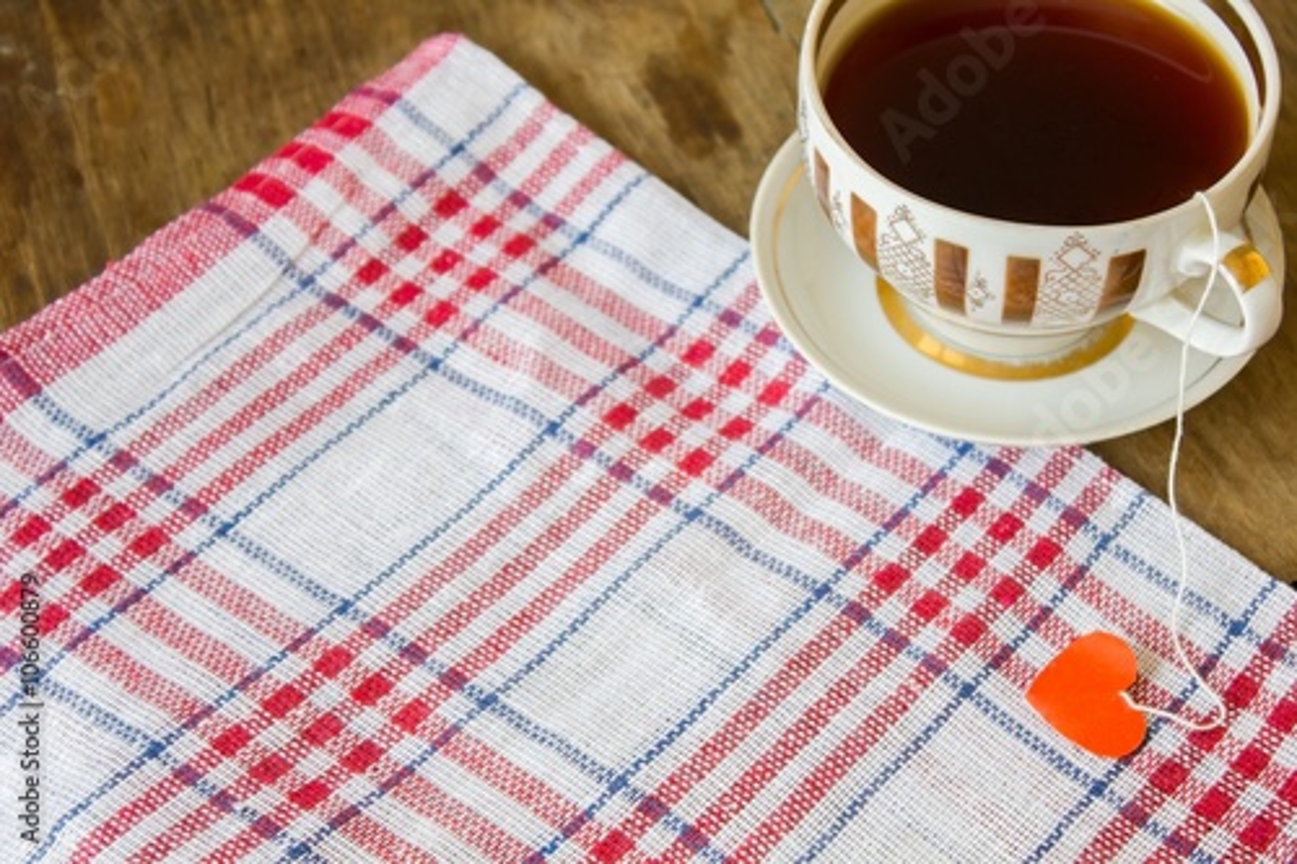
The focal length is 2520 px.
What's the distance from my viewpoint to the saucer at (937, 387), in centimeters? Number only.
61.8
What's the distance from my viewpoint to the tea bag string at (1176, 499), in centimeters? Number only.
61.0
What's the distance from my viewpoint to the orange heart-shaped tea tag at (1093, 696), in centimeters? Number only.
57.3
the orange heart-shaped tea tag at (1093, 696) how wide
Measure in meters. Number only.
0.027
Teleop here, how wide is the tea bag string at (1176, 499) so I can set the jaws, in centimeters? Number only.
0.1
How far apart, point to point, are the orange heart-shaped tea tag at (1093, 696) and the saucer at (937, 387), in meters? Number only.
0.089
